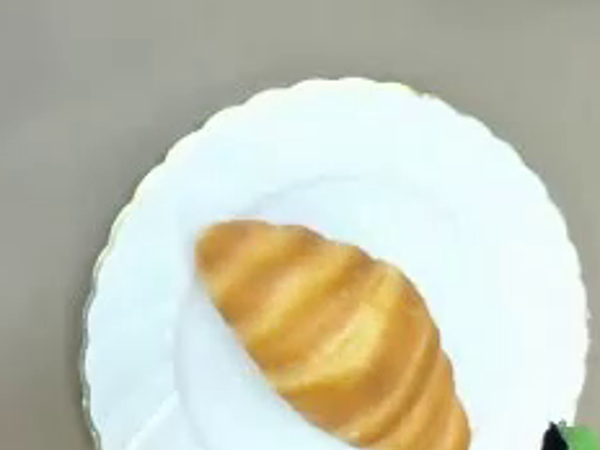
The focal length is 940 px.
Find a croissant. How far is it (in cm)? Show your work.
Position in the image: (329, 319)
Endpoints: (274, 389), (415, 289)
Size in pixels = √((415 − 274)² + (389 − 289)²) = 173 px
Physical size ≈ 6.9 cm
Depth = focal length × physical size / size in pixels = 940 × 6.9 / 173 = 37.5 cm
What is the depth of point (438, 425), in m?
0.377
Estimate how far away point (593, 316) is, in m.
0.424
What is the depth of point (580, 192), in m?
0.423
